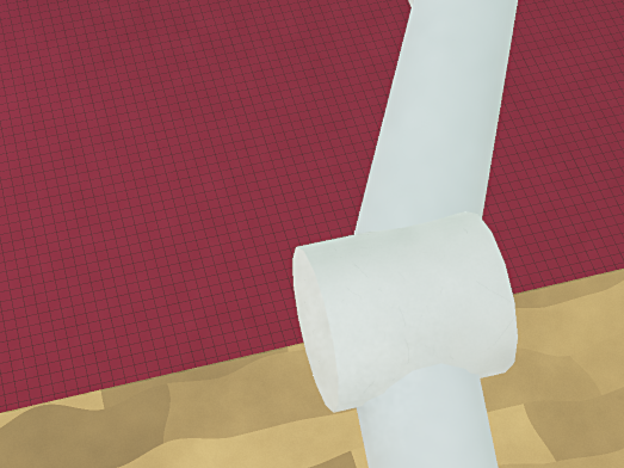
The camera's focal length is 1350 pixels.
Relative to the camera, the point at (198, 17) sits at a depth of 2124 mm.
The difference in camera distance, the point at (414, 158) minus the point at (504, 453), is -212 mm.
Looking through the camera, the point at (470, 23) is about 659 mm away.
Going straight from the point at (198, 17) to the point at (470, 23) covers 1506 mm.
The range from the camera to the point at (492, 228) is 1924 mm.
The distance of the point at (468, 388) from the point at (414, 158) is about 107 mm.
